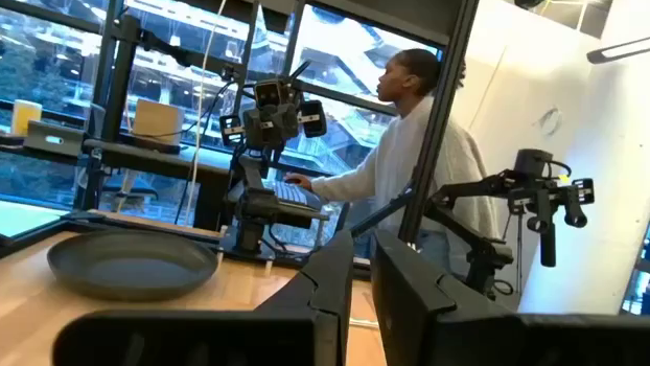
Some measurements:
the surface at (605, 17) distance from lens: 2.35 m
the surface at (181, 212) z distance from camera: 1.10 m
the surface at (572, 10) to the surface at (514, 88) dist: 0.65 m
